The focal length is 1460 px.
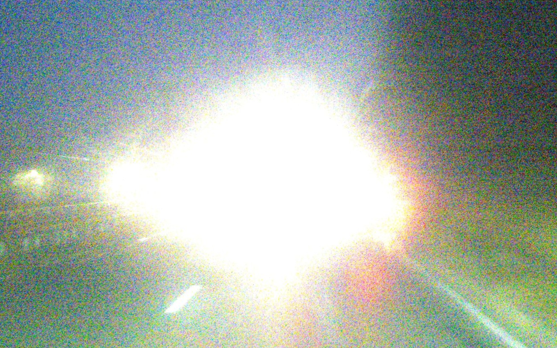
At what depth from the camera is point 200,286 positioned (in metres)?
19.3

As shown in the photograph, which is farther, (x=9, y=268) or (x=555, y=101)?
(x=555, y=101)

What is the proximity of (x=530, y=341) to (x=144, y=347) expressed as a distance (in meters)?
3.60

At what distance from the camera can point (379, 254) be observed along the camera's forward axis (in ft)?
97.3

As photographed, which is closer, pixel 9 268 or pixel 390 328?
pixel 390 328

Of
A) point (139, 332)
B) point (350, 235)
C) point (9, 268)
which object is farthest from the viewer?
point (350, 235)

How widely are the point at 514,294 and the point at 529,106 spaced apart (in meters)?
33.0

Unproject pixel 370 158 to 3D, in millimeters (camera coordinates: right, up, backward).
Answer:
(1865, 307, -29627)

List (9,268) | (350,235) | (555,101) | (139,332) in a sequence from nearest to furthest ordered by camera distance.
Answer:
(139,332), (9,268), (350,235), (555,101)

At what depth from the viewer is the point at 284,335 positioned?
1403cm

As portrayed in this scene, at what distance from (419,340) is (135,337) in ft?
8.78

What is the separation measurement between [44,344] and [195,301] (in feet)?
14.7

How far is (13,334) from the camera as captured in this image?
48.5ft

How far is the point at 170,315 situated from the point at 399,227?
14693 mm

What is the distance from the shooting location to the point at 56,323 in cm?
1551

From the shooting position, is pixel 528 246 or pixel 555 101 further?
pixel 555 101

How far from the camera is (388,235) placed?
2973cm

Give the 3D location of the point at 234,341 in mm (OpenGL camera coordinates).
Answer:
(-394, -1489, -13080)

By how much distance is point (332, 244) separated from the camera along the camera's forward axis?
2970 centimetres

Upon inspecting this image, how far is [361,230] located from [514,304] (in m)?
13.4

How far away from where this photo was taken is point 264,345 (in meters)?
13.0

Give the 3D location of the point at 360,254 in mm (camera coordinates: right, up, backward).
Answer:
(1663, -1630, -29717)

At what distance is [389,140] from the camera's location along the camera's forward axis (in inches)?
1164
